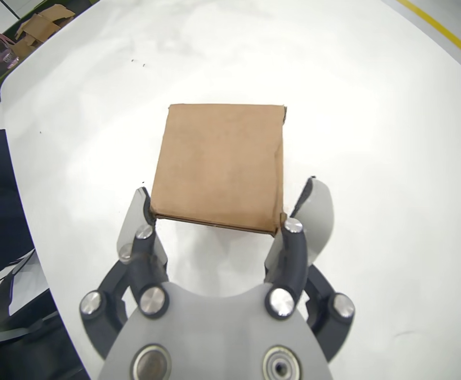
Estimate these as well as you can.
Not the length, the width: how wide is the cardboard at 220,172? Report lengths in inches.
3.1 inches
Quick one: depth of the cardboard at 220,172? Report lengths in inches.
4.1 inches
